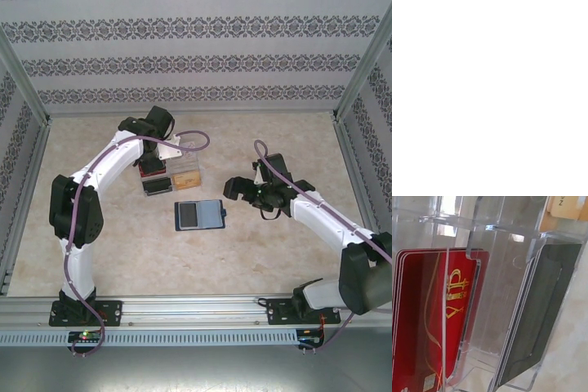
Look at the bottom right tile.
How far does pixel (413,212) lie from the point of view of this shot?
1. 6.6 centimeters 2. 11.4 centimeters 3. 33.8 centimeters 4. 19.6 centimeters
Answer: 4
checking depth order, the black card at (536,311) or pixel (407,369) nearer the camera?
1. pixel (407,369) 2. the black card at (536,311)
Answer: 1
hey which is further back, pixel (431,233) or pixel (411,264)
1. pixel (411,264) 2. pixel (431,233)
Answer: 2
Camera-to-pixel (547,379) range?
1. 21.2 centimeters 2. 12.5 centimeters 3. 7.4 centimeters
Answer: 1
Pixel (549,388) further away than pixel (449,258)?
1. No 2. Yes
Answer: 2
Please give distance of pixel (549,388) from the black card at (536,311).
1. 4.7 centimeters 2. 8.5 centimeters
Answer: 2
